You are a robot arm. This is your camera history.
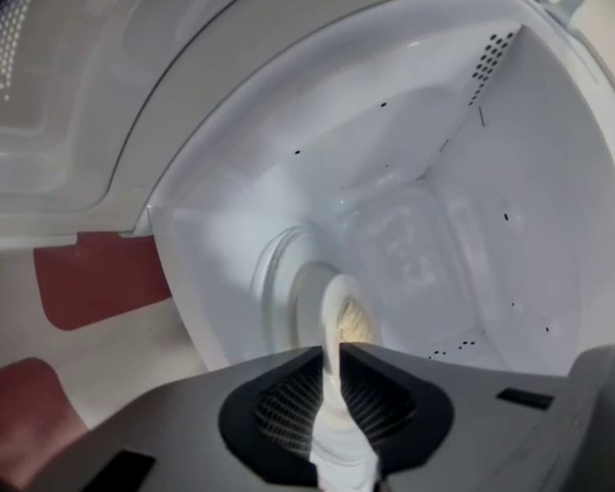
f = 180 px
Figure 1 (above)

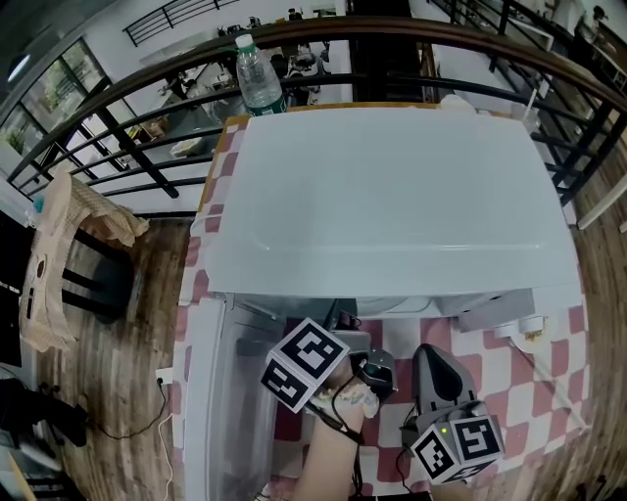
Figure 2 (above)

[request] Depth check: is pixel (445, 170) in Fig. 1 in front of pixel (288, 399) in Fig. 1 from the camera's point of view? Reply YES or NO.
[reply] NO
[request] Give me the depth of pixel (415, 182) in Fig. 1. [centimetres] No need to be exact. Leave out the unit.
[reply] 23
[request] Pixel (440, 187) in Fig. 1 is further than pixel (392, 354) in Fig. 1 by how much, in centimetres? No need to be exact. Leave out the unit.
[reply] 13
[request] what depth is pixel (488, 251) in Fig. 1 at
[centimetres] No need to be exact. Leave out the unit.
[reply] 15
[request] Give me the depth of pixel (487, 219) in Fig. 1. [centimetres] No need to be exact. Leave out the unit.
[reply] 14
